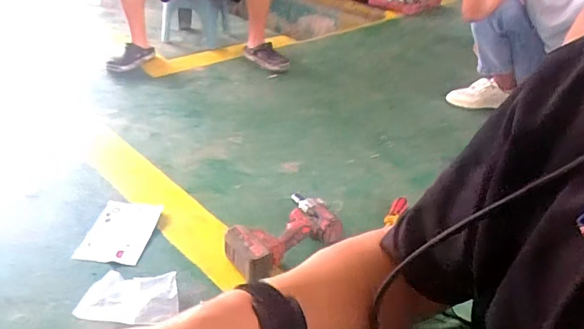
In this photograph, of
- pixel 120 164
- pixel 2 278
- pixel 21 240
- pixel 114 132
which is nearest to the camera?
pixel 2 278

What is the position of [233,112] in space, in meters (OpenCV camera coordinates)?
(-0.197, -0.175, 1.460)

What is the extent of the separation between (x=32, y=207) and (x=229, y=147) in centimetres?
52.8

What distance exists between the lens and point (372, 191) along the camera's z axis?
46.41 inches

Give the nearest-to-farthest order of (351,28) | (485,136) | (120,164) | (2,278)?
(485,136) → (2,278) → (120,164) → (351,28)

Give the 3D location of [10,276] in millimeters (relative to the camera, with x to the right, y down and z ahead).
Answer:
(-559, 223, 858)

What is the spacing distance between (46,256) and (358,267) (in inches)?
31.84

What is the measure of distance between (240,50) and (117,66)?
555 mm

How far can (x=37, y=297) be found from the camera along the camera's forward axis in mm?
826

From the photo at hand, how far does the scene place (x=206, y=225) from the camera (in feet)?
3.355

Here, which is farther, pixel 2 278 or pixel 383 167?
pixel 383 167

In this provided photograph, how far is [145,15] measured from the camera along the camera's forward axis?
185.7cm

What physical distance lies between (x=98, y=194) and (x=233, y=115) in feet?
1.734

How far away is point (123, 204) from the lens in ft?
3.446

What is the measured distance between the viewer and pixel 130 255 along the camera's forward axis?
931 mm

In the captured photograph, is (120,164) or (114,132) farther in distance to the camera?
(114,132)

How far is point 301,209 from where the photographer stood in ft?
3.338

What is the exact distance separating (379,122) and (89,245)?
3.288 feet

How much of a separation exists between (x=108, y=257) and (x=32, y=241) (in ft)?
0.589

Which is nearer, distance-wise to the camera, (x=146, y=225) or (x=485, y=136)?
(x=485, y=136)

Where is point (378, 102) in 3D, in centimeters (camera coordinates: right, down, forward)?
(33.2, -23.9, 165.7)

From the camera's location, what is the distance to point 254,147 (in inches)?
51.63

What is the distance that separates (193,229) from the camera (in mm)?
1002
